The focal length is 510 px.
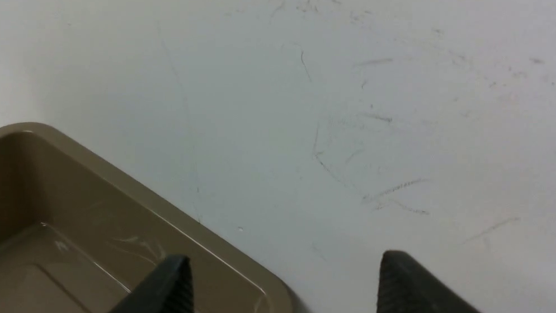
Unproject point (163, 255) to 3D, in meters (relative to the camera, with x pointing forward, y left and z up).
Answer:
(0.373, 0.085, -0.073)

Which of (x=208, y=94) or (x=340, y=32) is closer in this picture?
(x=340, y=32)

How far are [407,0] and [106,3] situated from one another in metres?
0.188

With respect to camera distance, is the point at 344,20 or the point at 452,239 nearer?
the point at 344,20

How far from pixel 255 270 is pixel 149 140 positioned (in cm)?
11.2

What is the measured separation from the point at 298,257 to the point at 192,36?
0.140m

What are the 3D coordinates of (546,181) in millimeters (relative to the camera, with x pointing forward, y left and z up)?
(179, -94, -9)

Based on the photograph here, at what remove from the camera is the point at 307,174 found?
0.257m

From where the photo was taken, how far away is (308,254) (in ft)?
0.958

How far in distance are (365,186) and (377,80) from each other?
5.5 cm

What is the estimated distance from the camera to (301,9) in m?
0.209

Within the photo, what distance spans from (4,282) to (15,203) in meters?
0.069

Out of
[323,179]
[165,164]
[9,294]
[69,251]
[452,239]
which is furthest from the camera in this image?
[69,251]

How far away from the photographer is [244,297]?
0.330 meters

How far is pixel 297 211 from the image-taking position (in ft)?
0.916

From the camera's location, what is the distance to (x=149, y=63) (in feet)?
0.975

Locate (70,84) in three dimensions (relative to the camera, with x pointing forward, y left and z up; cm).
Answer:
(37.7, 15.4, 5.4)

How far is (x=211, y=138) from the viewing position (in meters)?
0.295

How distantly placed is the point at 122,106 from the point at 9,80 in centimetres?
17.4

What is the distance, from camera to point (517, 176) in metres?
0.185

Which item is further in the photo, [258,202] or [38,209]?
[38,209]

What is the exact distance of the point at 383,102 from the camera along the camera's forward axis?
20.6 cm

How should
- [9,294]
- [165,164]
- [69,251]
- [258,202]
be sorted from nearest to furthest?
[258,202]
[165,164]
[9,294]
[69,251]
